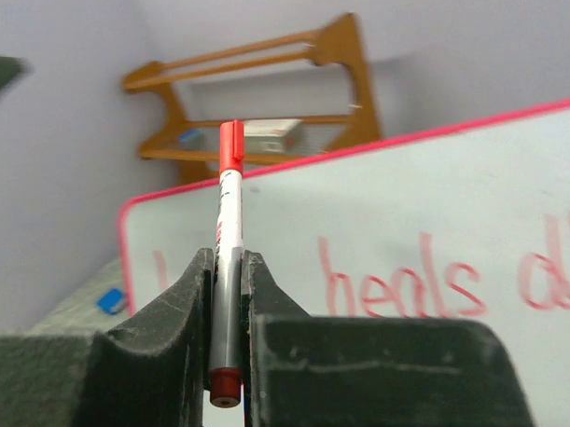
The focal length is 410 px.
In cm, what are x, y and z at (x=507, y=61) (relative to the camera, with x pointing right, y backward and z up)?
(27.3, -52.0, 18.8)

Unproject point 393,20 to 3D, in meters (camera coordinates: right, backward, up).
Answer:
(0.147, -0.565, 0.264)

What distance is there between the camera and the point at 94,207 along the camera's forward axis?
2.643 feet

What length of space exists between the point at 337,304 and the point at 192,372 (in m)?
0.228

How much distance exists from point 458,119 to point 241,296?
565mm

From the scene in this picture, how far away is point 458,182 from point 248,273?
21.8 centimetres

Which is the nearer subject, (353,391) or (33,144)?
(353,391)

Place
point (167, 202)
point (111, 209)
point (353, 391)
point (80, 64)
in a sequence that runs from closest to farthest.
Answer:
point (353, 391), point (167, 202), point (80, 64), point (111, 209)

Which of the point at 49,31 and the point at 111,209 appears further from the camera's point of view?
the point at 111,209

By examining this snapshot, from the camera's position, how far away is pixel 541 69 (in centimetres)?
50.5

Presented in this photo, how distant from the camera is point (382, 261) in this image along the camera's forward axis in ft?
0.996

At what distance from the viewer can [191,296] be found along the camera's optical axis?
0.335ft

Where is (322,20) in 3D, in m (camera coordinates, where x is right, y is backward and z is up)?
(0.055, -0.620, 0.293)

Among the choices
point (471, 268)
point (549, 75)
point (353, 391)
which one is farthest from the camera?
point (549, 75)

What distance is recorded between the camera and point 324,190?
0.318 meters

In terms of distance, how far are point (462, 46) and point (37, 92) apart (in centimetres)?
69.6

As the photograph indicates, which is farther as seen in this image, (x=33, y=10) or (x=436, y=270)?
(x=33, y=10)

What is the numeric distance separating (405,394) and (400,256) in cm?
27.9

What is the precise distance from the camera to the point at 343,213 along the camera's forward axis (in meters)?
0.313

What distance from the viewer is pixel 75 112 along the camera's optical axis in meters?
0.753

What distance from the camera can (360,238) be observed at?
0.309 metres

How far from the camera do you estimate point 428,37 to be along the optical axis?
1.822 feet

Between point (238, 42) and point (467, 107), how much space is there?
15.97 inches
